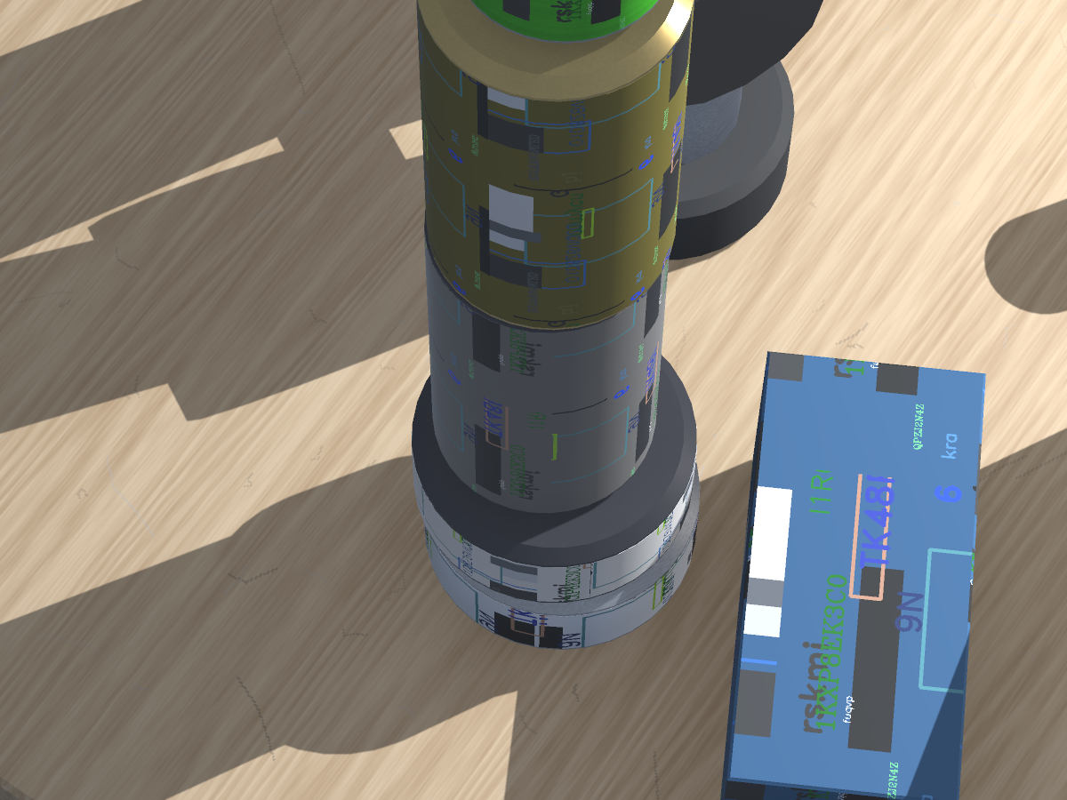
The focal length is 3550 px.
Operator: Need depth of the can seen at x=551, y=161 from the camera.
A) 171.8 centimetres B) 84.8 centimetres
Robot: B) 84.8 centimetres
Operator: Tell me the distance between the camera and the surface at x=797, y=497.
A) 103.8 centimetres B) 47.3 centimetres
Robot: A) 103.8 centimetres
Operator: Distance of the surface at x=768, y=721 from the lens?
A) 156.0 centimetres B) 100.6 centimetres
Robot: B) 100.6 centimetres
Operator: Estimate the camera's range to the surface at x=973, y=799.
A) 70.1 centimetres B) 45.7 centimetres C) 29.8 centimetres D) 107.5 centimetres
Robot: D) 107.5 centimetres
